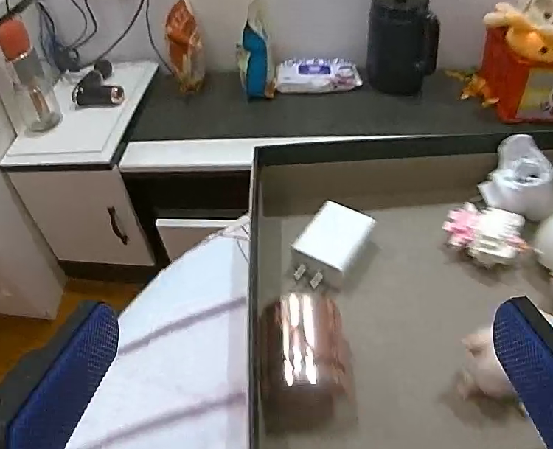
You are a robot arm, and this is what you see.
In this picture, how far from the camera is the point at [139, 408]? 25.3 centimeters
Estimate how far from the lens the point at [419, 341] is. 27.0 centimeters
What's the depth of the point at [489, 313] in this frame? 27.6 centimeters
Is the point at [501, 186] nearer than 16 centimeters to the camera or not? No
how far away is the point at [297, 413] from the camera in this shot 24.7 centimeters
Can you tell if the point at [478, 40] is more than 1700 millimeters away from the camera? No
